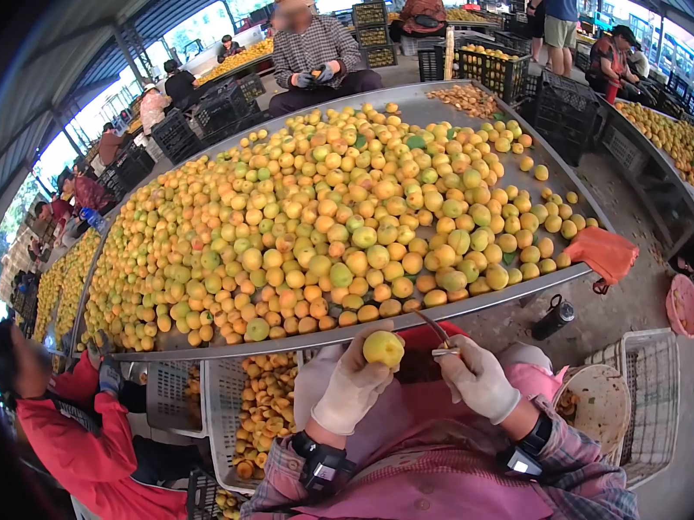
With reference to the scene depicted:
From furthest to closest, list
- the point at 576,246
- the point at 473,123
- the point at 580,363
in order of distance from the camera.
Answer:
the point at 473,123 > the point at 580,363 > the point at 576,246

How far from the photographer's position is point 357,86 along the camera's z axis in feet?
3.799

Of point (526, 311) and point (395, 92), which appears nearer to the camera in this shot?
point (526, 311)

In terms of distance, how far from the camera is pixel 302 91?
52.36 inches

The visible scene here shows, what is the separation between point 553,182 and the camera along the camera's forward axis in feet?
2.076

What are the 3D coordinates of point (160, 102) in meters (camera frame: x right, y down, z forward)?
(-2.697, -2.185, 2.540)

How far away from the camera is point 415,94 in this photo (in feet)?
3.314

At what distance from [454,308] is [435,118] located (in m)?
0.798

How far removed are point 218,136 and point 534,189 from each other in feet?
6.645

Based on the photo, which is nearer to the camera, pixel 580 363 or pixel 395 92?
pixel 580 363

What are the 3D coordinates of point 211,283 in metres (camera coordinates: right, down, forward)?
(-0.362, 0.060, 0.644)

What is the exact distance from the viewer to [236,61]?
2.684m

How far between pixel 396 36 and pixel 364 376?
366.1 cm

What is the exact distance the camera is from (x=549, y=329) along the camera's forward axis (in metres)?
0.665

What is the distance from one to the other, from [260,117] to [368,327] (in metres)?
1.999

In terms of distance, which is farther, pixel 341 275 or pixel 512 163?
pixel 512 163

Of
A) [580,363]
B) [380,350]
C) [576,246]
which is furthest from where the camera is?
[580,363]

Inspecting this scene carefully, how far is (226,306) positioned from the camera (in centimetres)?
62.2

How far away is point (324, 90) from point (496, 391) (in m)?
1.603

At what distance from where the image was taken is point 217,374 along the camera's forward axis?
73.3 centimetres

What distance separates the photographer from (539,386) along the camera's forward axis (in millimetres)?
345

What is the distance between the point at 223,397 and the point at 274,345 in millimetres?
445

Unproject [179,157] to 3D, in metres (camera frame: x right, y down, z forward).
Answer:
(-1.594, -0.954, 2.006)
